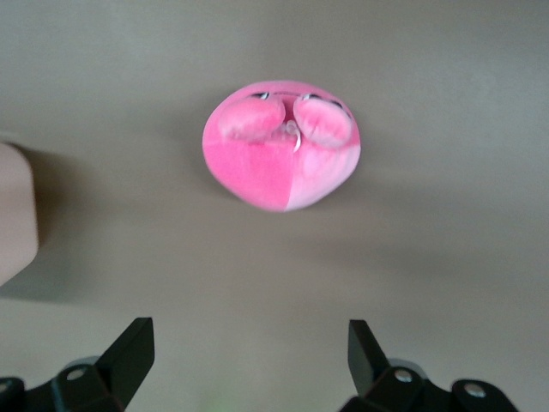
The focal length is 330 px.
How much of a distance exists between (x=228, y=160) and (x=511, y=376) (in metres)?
0.621

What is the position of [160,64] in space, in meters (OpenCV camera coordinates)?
(-0.154, -0.189, 0.438)

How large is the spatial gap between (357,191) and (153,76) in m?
0.325

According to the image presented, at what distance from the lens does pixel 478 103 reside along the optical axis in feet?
1.466

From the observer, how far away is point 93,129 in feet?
1.520

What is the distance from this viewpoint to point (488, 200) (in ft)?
1.594

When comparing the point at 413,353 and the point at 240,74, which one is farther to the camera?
the point at 413,353

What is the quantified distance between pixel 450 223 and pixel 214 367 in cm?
45.9

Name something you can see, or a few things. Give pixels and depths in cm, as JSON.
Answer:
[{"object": "tub", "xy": [13, 215], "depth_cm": 42.6}, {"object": "toy", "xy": [282, 159], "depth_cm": 32.4}]

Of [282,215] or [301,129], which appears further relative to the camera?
[282,215]

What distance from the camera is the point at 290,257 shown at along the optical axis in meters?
0.517

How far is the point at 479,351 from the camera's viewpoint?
22.19 inches

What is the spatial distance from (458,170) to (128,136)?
0.473m

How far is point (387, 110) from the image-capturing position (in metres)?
0.452

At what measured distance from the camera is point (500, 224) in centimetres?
49.7

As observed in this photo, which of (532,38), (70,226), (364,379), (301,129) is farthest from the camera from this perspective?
(70,226)

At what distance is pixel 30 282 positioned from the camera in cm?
53.7

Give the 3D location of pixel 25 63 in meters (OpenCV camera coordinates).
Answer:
(-0.336, -0.192, 0.439)
